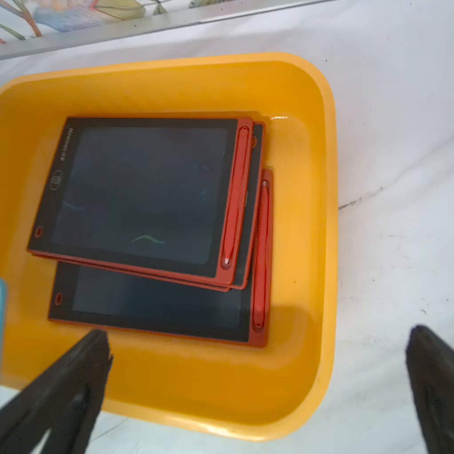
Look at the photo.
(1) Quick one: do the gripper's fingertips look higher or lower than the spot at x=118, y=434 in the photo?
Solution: The gripper's fingertips are higher in the photo.
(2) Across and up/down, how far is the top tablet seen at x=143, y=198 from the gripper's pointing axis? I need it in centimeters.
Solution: It's 10.8 centimeters to the left and 5.2 centimeters down.
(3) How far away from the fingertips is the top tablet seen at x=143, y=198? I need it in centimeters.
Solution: The top tablet seen at x=143, y=198 is 22.2 centimeters away.
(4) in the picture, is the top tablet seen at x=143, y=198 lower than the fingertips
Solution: No.
